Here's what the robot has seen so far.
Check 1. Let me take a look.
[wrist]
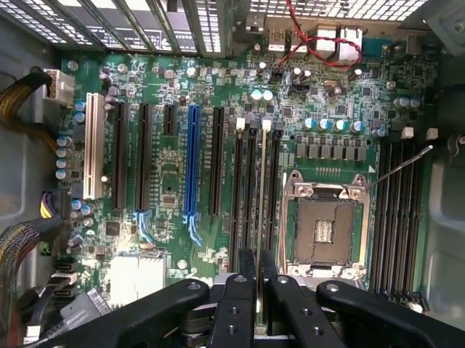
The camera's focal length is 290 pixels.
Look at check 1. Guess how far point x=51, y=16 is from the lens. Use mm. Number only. 181
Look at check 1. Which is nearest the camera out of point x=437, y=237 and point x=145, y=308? point x=145, y=308
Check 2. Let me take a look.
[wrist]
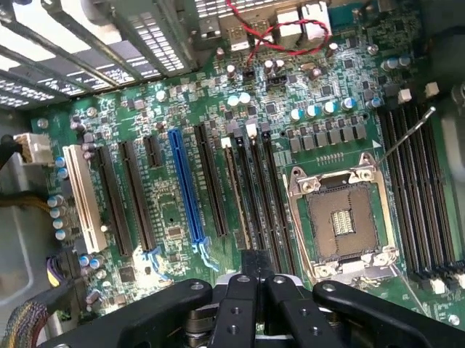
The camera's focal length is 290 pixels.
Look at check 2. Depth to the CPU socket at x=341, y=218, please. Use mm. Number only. 228
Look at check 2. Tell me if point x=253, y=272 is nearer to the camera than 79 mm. Nope.
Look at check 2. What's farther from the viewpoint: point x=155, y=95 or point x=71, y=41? point x=155, y=95
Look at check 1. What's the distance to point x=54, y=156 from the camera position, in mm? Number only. 240
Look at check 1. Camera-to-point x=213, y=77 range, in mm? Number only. 240
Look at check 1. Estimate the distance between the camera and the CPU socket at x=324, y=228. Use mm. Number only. 246
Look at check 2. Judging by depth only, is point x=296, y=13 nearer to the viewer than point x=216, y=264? Yep.
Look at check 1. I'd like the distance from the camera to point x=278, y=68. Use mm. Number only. 218
